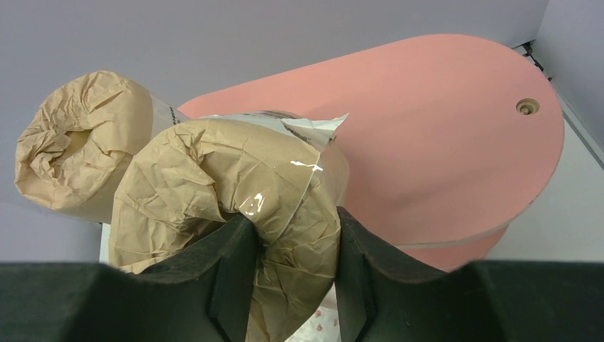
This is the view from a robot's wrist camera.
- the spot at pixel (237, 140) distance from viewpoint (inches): 5
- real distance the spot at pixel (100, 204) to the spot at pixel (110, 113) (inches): 2
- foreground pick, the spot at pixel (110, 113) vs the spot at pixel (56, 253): spot at pixel (110, 113)
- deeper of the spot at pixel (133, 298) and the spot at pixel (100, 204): spot at pixel (100, 204)
